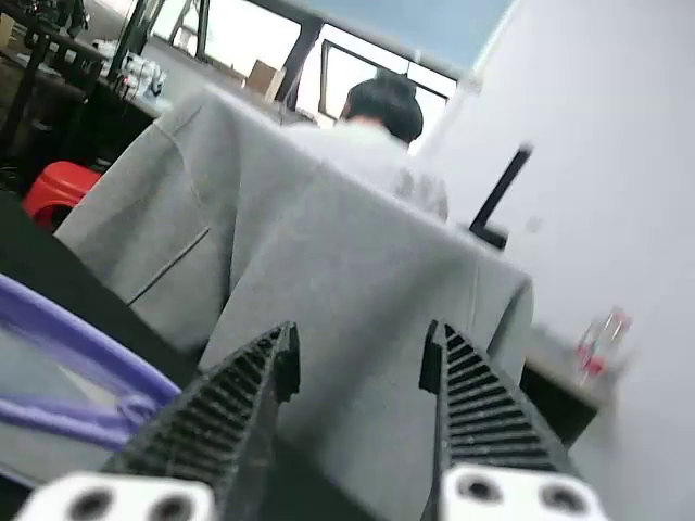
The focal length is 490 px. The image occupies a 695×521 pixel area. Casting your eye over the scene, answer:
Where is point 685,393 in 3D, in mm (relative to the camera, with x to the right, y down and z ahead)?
(1207, 483, 1725)

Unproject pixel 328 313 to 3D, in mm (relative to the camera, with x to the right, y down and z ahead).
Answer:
(-13, 60, 516)

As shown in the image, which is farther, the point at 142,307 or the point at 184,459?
the point at 142,307

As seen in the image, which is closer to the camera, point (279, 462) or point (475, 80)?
point (279, 462)

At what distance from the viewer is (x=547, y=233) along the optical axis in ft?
6.47

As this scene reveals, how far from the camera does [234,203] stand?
1.833 ft

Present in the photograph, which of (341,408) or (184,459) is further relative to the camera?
(341,408)

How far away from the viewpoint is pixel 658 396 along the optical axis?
1751 millimetres

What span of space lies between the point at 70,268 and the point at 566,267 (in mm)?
1840

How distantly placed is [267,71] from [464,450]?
2.72m

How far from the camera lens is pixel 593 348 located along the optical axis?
185.7cm

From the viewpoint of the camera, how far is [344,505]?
0.37m

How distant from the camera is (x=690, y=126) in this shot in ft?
5.86

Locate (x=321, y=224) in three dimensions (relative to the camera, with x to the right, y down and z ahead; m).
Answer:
(-0.020, -0.033, 0.521)

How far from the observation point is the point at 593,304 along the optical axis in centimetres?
188.3

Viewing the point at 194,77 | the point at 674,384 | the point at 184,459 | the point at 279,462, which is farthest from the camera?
the point at 194,77

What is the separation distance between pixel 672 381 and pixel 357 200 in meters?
1.76

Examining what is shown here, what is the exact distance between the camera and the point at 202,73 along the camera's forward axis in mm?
2650

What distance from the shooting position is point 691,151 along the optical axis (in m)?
1.78

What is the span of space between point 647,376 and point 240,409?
6.735 ft

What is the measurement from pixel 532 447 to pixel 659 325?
2039 mm

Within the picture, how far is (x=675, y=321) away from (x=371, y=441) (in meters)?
1.69

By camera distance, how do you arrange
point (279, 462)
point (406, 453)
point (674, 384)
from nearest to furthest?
1. point (279, 462)
2. point (406, 453)
3. point (674, 384)
